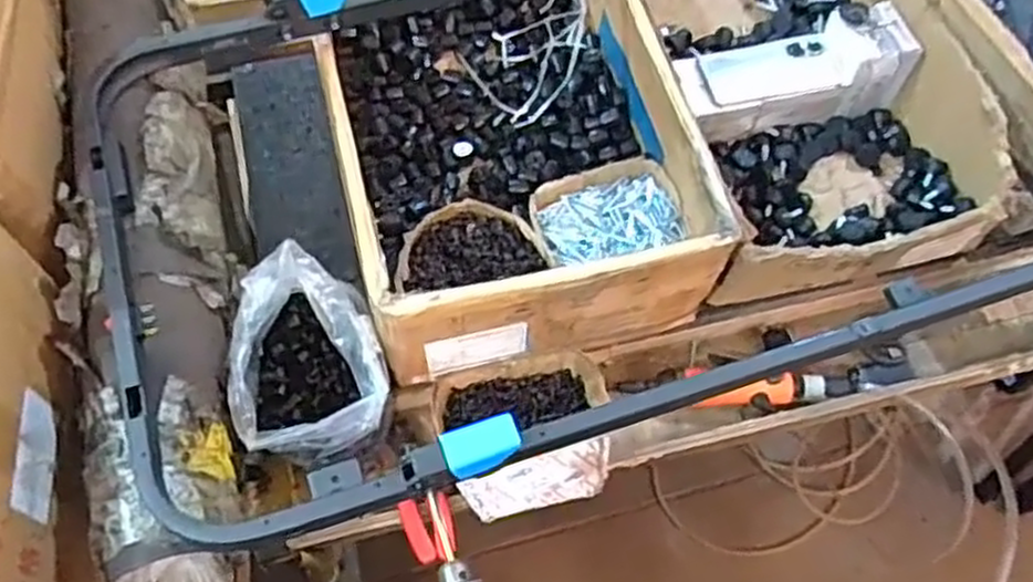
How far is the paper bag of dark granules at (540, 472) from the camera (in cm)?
82.4
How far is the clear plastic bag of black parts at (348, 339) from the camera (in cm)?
80.2
